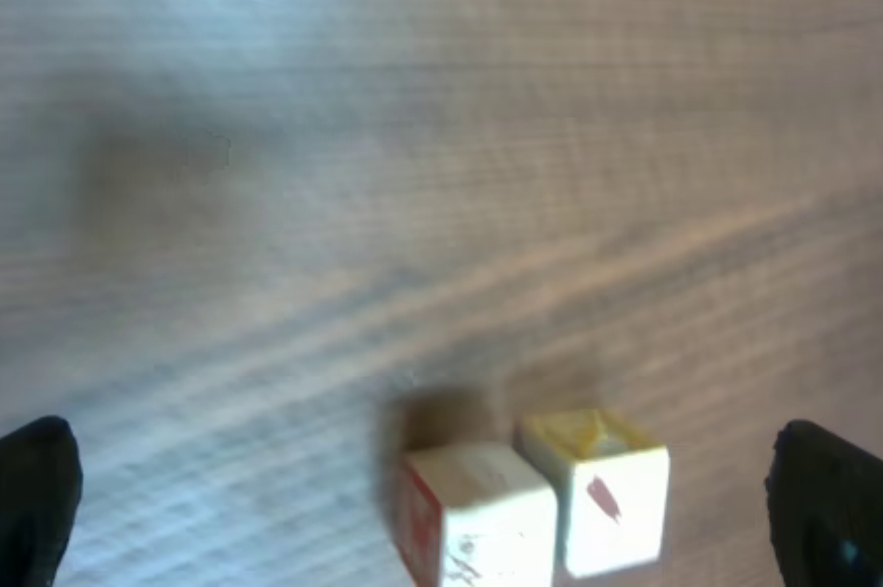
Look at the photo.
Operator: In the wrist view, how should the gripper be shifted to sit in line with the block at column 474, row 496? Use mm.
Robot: 15 right; 56 down
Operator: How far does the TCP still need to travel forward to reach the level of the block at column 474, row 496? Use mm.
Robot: 42
